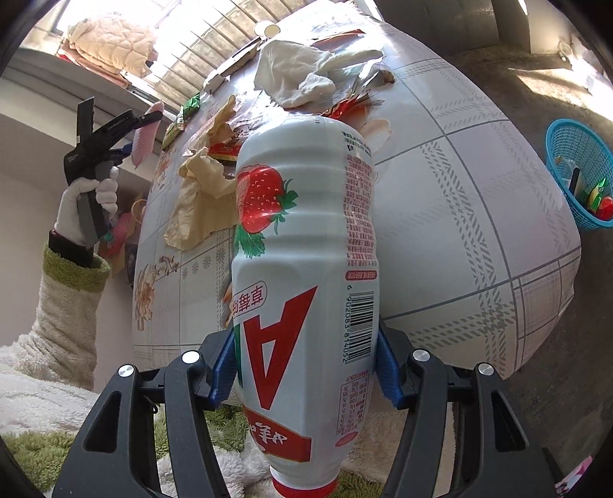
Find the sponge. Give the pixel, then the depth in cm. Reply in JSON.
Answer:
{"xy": [145, 140], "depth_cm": 28.3}

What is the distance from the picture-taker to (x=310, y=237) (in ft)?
0.251

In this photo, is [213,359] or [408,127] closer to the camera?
[213,359]

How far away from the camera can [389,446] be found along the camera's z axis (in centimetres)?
9.7

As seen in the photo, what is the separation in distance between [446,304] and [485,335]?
0.031 metres

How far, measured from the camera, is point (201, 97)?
0.480 m

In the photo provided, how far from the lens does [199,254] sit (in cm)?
25.1

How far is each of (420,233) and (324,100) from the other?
163mm

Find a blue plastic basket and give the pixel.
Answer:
(579, 172)

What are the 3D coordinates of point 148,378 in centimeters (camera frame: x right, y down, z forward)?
(-5.8, 4.6, 6.4)

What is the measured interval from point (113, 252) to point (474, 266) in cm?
159.4

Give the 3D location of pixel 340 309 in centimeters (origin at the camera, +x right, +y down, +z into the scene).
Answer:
(1.2, 1.9, 7.6)

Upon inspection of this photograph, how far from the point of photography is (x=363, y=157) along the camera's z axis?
0.091 meters

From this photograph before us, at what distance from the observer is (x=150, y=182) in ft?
3.589

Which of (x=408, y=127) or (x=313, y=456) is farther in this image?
(x=408, y=127)

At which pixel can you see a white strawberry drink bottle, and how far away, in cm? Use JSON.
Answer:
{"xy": [303, 230], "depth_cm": 7.7}

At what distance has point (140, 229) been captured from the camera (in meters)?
1.033

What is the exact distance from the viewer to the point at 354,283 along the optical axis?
80mm

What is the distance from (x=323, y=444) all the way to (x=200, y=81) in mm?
2616

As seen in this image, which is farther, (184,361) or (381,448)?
(381,448)
